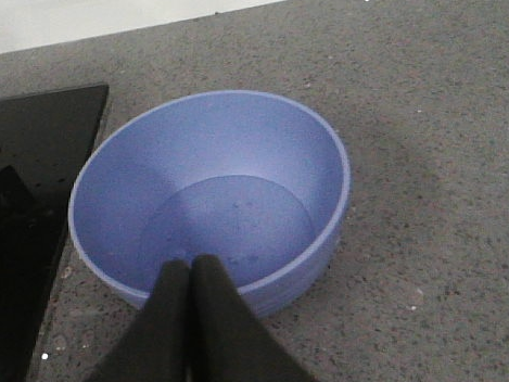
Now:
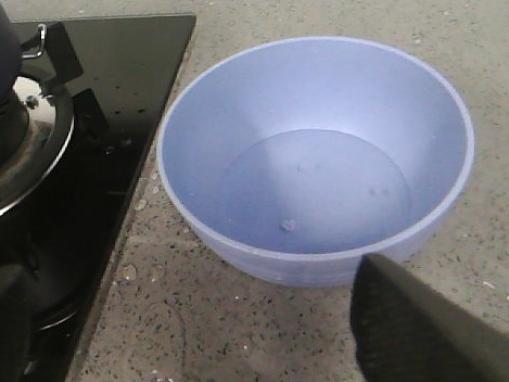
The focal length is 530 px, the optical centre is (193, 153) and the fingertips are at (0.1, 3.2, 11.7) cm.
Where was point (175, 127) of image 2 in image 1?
[86, 192]
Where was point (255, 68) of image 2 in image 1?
[158, 127]
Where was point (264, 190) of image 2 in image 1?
[182, 240]
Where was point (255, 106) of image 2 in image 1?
[165, 162]
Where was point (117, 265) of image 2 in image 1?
[47, 337]
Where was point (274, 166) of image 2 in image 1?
[189, 216]
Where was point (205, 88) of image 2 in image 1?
[112, 151]
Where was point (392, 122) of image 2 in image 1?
[287, 159]
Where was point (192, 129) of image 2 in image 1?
[104, 192]
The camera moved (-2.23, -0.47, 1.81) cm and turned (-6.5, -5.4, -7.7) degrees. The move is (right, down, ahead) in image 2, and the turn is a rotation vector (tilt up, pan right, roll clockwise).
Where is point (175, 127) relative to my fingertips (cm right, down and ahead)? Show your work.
In image 1: (86, 192)
Lens distortion: small
With the camera's turn undone = (86, 192) rotated by (6.5, 5.4, 7.7) degrees = (137, 121)
Parallax in x = 137 - 175 = -38 px
Pixels from centre = 137 - 193 = -56 px
Depth = (focal length * move right - pixels from centre * move ahead) / parallax = (530 * (-2.23) - (-56) * 1.81) / (-38) = (-1181.9 - (-101.36)) / (-38) = -1080.54 / (-38) = 28.4 cm
Right of the camera = (x - centre x) * depth / focal length = (175 - 193) * 28.4 / 530 = -1.0 cm
Down from the camera = (y - centre y) * depth / focal length = (127 - 153) * 28.4 / 530 = -1.4 cm
Offset = (right, down, depth) - fingertips = (-1.0, -1.4, 28.4) - (0.1, 3.2, 11.7) = (-1.1, -4.6, 16.7) cm
Is that point where the fingertips would close? no
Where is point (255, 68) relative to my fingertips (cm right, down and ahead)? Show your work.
In image 1: (158, 127)
Lens distortion: small
With the camera's turn undone = (158, 127) rotated by (6.5, 5.4, 7.7) degrees = (216, 65)
Parallax in x = 216 - 255 = -39 px
Pixels from centre = 216 - 193 = 23 px
Depth = (focal length * move right - pixels from centre * move ahead) / parallax = (530 * (-2.23) - 23 * 1.81) / (-39) = (-1181.9 - 41.63) / (-39) = -1223.53 / (-39) = 31.4 cm
Right of the camera = (x - centre x) * depth / focal length = (255 - 193) * 31.4 / 530 = 3.7 cm
Down from the camera = (y - centre y) * depth / focal length = (68 - 153) * 31.4 / 530 = -5.0 cm
Offset = (right, down, depth) - fingertips = (3.7, -5.0, 31.4) - (0.1, 3.2, 11.7) = (3.6, -8.2, 19.7) cm
Is that point where the fingertips would close? no
